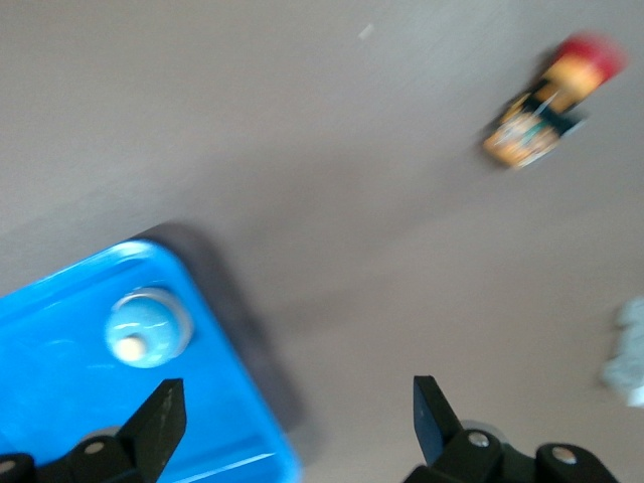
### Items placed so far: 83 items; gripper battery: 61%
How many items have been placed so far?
83 items

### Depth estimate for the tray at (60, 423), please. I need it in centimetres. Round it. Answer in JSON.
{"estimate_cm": 37}

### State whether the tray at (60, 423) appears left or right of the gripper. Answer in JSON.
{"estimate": "left"}

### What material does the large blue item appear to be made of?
Glossy plastic

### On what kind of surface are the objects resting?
The objects are resting on a plain, smooth grey surface.

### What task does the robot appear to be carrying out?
Sorting small objects with a tray

